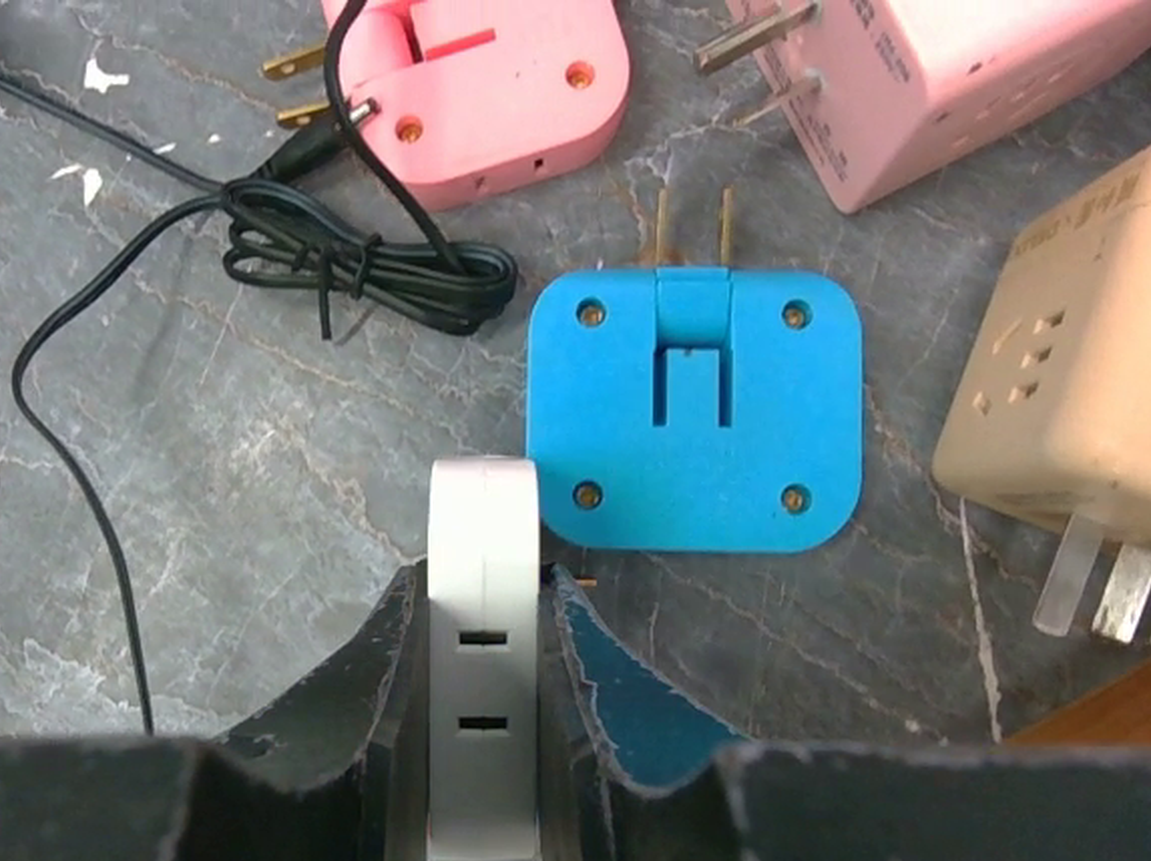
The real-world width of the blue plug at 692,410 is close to 0.064 m.
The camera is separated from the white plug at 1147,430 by 0.124 m.
